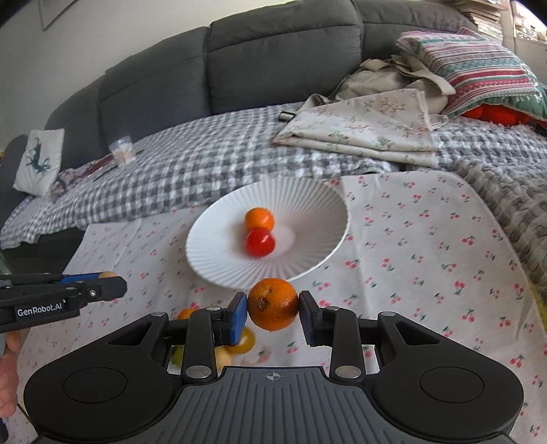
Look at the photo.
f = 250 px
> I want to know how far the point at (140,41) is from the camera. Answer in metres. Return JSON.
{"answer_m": 0.869}
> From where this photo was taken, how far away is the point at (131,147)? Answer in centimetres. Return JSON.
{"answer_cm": 64.7}
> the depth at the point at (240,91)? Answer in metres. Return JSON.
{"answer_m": 0.796}
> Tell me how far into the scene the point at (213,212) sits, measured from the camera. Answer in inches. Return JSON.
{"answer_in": 15.0}
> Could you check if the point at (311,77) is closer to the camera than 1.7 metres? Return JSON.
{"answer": true}
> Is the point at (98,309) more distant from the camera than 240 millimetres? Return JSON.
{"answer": true}
